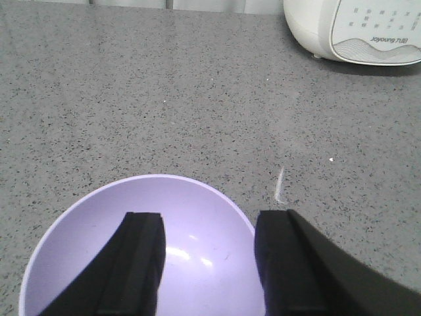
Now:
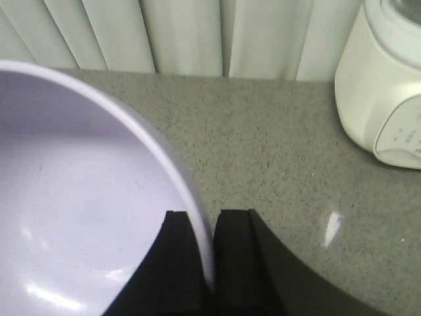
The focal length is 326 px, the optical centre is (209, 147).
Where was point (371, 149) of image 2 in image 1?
[327, 45]
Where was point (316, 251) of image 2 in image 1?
[277, 139]
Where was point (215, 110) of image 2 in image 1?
[157, 32]
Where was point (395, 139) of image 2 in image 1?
[350, 24]
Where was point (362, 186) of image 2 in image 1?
[320, 87]
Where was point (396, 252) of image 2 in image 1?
[364, 137]
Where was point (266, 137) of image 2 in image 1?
[214, 52]
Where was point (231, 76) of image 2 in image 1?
[175, 8]
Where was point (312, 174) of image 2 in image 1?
[267, 79]
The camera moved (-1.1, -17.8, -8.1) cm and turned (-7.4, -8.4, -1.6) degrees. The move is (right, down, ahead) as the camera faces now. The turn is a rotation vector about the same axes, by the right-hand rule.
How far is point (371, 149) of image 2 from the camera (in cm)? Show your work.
Same point in image 1: (327, 45)
Lens distortion: small
With the camera's turn undone = (327, 45) rotated by (7.4, 8.4, 1.6) degrees = (397, -8)
Parallax in y = -8 - 149 = -157 px
Pixels from centre = -8 - 147 = -155 px
Depth = (focal length · move down - pixels from centre · move ahead) / parallax = (326 · (-17.8) - (-155) · (-8.1)) / (-157) = (-5802.8 - 1255.5) / (-157) = -7058.3 / (-157) = 45.0 cm
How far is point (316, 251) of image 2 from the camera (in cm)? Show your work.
Same point in image 1: (277, 139)
Lens distortion: small
With the camera's turn undone = (277, 139) rotated by (7.4, 8.4, 1.6) degrees = (331, 98)
Parallax in y = 98 - 251 = -153 px
Pixels from centre = 98 - 147 = -49 px
Depth = (focal length · move down - pixels from centre · move ahead) / parallax = (326 · (-17.8) - (-49) · (-8.1)) / (-153) = (-5802.8 - 396.9) / (-153) = -6199.7 / (-153) = 40.5 cm
